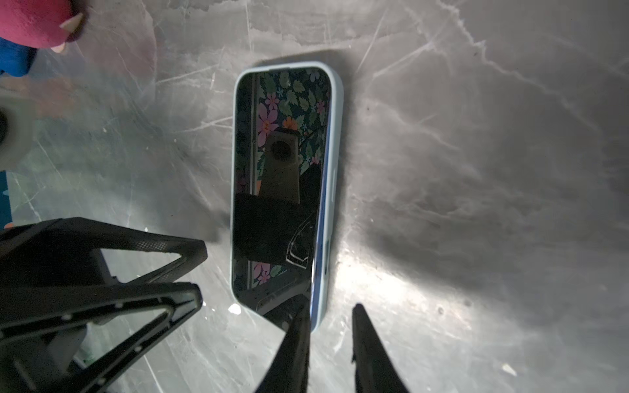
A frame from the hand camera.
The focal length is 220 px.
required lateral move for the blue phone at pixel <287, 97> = Left
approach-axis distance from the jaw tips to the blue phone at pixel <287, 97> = 7.6 centimeters
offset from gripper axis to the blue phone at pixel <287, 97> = 2.2 centimeters left and 7.5 centimeters up
